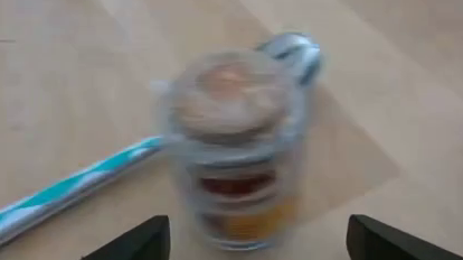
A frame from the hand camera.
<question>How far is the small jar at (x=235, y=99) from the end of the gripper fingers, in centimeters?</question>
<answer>4.2cm</answer>
